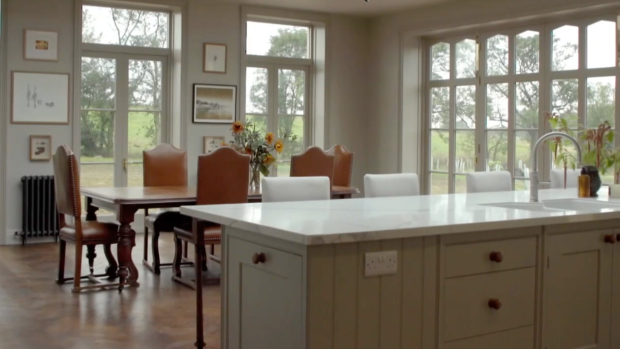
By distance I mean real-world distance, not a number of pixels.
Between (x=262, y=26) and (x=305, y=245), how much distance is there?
7115 millimetres

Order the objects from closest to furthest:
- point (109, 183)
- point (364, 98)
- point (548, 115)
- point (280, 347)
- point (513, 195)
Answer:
point (280, 347), point (513, 195), point (548, 115), point (109, 183), point (364, 98)

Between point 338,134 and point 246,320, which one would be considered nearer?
point 246,320

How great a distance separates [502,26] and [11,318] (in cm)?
613

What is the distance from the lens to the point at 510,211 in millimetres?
3260

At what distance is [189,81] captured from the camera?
8.38 m

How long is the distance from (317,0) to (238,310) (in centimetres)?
625

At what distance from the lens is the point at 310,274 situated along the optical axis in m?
2.41

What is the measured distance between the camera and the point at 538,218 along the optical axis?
2978 mm

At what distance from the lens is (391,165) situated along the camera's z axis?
9.38m

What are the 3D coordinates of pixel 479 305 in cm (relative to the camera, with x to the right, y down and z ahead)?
(69, 53, 286)

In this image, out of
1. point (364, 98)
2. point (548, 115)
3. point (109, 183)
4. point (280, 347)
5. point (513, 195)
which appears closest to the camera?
point (280, 347)

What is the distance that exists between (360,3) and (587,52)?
2.79m

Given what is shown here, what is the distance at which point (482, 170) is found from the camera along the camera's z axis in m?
8.63

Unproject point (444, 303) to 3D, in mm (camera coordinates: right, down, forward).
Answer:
(526, 503, 2753)

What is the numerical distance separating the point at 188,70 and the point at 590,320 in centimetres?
613

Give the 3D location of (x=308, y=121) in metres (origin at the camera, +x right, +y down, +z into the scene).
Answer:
(-0.02, -0.74, 9.62)

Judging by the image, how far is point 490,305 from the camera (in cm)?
288

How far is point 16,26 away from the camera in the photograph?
292 inches

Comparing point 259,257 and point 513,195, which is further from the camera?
point 513,195

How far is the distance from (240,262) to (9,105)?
5.58m

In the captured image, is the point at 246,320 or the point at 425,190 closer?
the point at 246,320

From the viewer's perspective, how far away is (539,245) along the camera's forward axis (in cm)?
303
